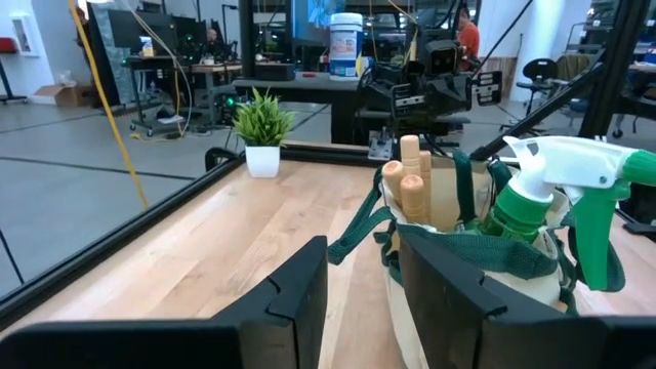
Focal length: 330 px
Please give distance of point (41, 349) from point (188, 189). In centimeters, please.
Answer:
I'd say 58.4 cm.
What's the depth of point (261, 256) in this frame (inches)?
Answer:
Looks like 16.7 in.
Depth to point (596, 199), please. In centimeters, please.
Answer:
17.4 cm from the camera.
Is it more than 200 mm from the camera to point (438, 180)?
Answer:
yes
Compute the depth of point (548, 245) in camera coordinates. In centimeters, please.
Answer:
Around 19.5 cm.
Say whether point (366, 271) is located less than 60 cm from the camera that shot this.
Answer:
yes
